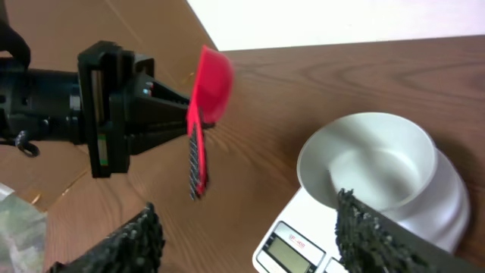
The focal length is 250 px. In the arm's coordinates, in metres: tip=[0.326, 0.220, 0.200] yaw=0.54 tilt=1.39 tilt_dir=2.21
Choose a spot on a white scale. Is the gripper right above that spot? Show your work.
White scale: pixel (297, 249)
Where the gripper would land: below the image
Error right in the image ≈ -0.026 m
Error up in the image ≈ 0.085 m
Image right, in the arm's axes = (cos(yaw), sin(yaw)) = (cos(0.54), sin(0.54)) = (0.858, 0.514)
Image up, in the arm's axes = (-sin(yaw), cos(yaw)) = (-0.514, 0.858)
Move = error right × image right + error up × image up = -0.026 × (0.858, 0.514) + 0.085 × (-0.514, 0.858) = (-0.066, 0.060) m
Target = tip + move = (0.326, 0.220) + (-0.066, 0.060) = (0.260, 0.280) m
Length of the move = √((-0.066)² + 0.060²) = 0.089 m
Lined up (within 0.02 m)? 0.089 ≥ 0.02, so no
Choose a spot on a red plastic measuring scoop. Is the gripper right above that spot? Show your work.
Red plastic measuring scoop: pixel (213, 86)
Where the gripper would land: below the image
Error right in the image ≈ -0.015 m
Error up in the image ≈ 0.109 m
Image right, in the arm's axes = (cos(yaw), sin(yaw)) = (cos(0.54), sin(0.54)) = (0.858, 0.514)
Image up, in the arm's axes = (-sin(yaw), cos(yaw)) = (-0.514, 0.858)
Move = error right × image right + error up × image up = -0.015 × (0.858, 0.514) + 0.109 × (-0.514, 0.858) = (-0.069, 0.086) m
Target = tip + move = (0.326, 0.220) + (-0.069, 0.086) = (0.257, 0.306) m
Length of the move = √((-0.069)² + 0.086²) = 0.110 m
Lined up (within 0.02 m)? 0.110 ≥ 0.02, so no
